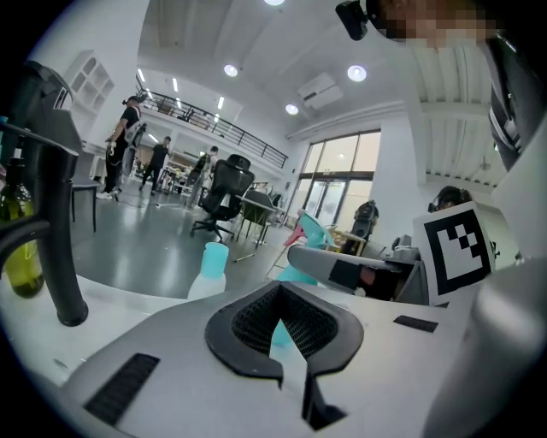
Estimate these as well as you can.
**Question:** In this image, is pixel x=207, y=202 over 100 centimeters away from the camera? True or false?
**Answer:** true

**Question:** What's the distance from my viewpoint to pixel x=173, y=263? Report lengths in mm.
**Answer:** 846

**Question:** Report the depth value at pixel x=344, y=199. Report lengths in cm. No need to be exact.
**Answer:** 377

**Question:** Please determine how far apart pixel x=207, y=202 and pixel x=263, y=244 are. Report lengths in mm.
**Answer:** 1167

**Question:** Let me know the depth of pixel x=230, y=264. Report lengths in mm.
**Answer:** 1187

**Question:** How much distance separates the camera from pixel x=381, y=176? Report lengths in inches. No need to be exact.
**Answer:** 102

